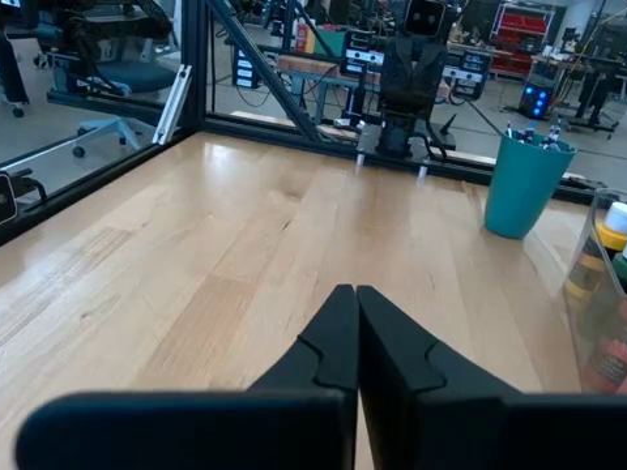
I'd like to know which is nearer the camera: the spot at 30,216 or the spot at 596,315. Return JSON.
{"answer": "spot at 596,315"}

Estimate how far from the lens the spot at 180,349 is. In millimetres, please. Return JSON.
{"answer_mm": 303}

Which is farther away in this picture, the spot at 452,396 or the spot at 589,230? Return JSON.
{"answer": "spot at 589,230"}

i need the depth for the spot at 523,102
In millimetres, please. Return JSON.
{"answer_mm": 5497}

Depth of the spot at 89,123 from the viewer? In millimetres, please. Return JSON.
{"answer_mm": 3149}

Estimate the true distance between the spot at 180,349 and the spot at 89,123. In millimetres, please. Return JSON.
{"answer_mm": 3378}

